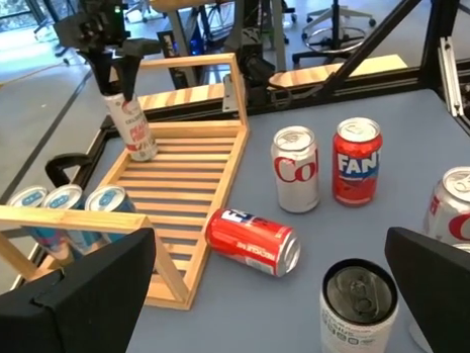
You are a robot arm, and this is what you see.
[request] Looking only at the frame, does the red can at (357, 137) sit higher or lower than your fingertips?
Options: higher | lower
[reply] higher
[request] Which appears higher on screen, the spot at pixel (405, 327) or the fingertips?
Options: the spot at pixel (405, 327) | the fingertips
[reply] the fingertips
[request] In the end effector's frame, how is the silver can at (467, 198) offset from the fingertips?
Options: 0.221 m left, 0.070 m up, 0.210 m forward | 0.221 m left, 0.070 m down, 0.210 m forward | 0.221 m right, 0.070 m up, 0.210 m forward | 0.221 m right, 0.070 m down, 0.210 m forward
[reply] 0.221 m right, 0.070 m down, 0.210 m forward
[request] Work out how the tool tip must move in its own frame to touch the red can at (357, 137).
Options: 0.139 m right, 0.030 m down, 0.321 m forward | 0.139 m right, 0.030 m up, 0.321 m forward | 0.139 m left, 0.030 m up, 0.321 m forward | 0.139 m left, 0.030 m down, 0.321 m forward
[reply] 0.139 m right, 0.030 m down, 0.321 m forward
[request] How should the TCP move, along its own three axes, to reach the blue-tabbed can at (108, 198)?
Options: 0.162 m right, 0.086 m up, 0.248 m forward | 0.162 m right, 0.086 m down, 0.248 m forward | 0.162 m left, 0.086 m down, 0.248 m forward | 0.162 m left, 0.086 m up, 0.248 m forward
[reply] 0.162 m left, 0.086 m down, 0.248 m forward
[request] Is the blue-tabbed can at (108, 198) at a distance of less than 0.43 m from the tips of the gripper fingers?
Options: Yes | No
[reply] Yes
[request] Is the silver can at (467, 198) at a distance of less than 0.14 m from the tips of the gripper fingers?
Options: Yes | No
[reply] No
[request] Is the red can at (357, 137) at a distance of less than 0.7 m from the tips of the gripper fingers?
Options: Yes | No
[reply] Yes
